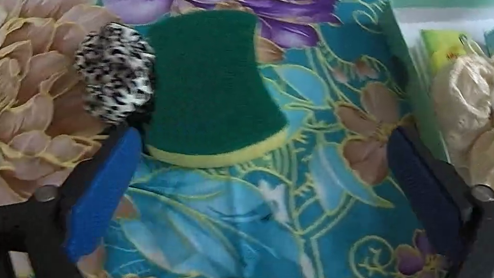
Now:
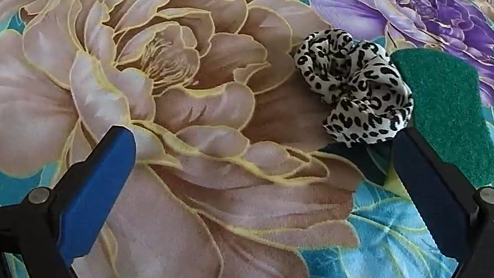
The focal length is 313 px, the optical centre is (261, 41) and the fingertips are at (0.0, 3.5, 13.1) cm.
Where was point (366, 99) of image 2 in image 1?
[111, 81]
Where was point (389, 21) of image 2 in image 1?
out of view
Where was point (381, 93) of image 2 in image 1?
[123, 72]
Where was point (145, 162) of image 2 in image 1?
out of view
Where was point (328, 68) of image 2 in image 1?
[98, 60]
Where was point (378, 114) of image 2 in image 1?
[110, 93]
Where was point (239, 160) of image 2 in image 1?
[43, 154]
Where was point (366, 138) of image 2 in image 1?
[108, 116]
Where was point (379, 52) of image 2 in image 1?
[122, 35]
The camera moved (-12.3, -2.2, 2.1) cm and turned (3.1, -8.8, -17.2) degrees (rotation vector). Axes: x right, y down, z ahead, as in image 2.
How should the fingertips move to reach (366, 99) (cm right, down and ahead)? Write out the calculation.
Match in image 1: (111, 81)
Lens distortion: too large to triangulate
Depth by eye ≈ 15.4 cm
Right of the camera ≈ 5.4 cm
Down from the camera ≈ 3.0 cm
From the fingertips = (right, down, depth) - fingertips = (5.4, 3.0, 15.4) - (0.0, 3.5, 13.1) = (5.4, -0.5, 2.3) cm
Between the fingers? no
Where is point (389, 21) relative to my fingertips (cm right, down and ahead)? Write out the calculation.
Match in image 1: out of view, so can't triangulate
Depth by eye ≈ 24.5 cm
Right of the camera ≈ 10.7 cm
Down from the camera ≈ -1.7 cm
From the fingertips = (right, down, depth) - fingertips = (10.7, -1.7, 24.5) - (0.0, 3.5, 13.1) = (10.7, -5.2, 11.4) cm
Between the fingers? no
